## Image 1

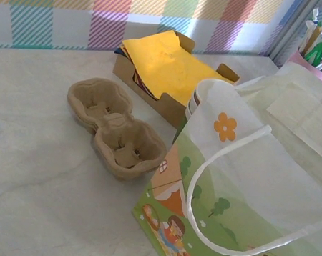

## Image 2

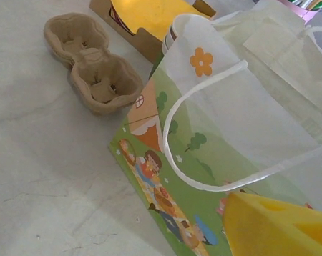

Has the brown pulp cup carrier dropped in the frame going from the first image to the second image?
no
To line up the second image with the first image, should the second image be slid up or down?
down
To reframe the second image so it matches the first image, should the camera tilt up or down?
up
